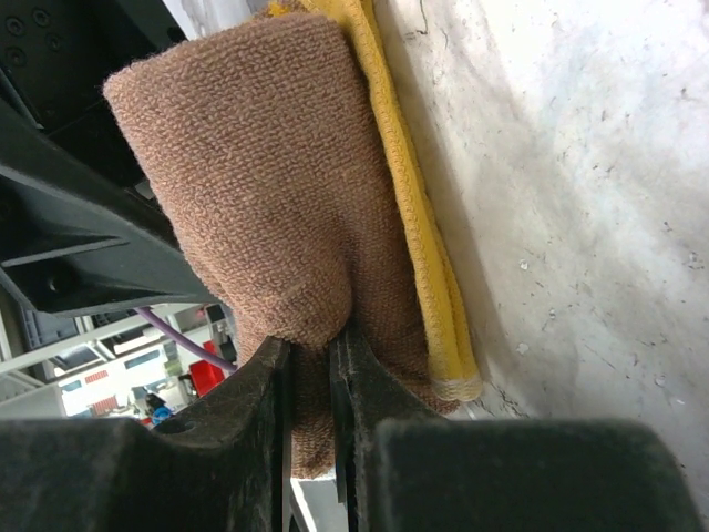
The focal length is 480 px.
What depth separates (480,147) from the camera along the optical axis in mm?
109

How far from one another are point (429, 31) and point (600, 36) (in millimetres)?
45

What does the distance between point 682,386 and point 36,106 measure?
198 millimetres

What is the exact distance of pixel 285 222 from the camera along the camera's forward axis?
11.6 centimetres

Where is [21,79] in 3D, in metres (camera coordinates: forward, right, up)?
(0.157, -0.112, 0.063)

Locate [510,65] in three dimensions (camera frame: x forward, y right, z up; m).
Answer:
(0.093, 0.030, 0.039)

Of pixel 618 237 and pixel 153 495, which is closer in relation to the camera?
pixel 153 495

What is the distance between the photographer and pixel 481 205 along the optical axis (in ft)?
0.378

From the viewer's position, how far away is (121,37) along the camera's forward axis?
0.172m

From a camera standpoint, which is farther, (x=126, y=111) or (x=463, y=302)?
(x=463, y=302)

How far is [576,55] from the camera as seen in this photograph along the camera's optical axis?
0.262ft

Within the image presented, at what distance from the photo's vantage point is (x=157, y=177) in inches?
4.46

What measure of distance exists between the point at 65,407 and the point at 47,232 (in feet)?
8.370

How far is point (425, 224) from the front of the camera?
12.5 centimetres

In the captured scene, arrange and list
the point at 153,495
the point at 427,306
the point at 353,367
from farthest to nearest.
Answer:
the point at 427,306 → the point at 353,367 → the point at 153,495

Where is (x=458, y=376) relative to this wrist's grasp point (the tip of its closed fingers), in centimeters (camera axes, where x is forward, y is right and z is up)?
(-1.8, 3.9, -1.1)

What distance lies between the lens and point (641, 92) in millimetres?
73

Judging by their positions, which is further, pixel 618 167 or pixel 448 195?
pixel 448 195

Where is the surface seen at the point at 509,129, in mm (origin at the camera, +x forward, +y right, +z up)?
(99, 31, 28)

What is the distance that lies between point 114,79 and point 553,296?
11.2 cm

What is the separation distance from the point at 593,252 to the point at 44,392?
2659mm

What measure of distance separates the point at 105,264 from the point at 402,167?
0.332 ft

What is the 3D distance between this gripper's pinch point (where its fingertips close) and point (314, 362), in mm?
26

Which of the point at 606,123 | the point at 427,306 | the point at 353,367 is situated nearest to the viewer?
the point at 606,123

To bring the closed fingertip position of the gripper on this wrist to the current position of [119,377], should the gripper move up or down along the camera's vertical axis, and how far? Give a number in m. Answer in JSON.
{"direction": "down", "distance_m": 0.554}

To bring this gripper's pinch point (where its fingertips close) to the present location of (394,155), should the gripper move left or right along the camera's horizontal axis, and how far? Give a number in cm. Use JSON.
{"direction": "right", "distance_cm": 2.1}

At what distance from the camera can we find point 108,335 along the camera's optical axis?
194.0 centimetres
